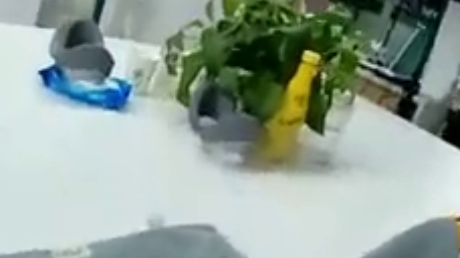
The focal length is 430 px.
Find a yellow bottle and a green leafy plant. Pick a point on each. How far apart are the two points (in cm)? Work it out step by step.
Yellow bottle: at (281, 134), depth ≈ 75.7 cm
Green leafy plant: at (249, 43), depth ≈ 75.2 cm
Offset in the image plane ≈ 17.1 cm
Depth offset = 75.7 − 75.2 = 0.5 cm
Distance = √(offset in the image plane² + depth offset²) = √(17.1² + 0.5²) = 17.1 cm
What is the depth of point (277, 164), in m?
0.78
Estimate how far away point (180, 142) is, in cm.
70.3
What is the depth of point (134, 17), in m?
3.42
